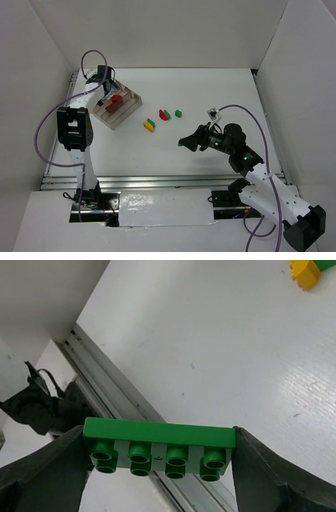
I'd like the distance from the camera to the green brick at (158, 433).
roughly 135 mm
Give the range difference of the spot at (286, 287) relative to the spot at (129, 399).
roughly -146 mm
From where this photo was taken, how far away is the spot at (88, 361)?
roughly 669 mm
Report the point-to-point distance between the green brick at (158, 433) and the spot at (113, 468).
roughly 28 mm
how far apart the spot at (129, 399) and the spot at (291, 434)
roughly 278 mm
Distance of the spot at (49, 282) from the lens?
roughly 728 mm
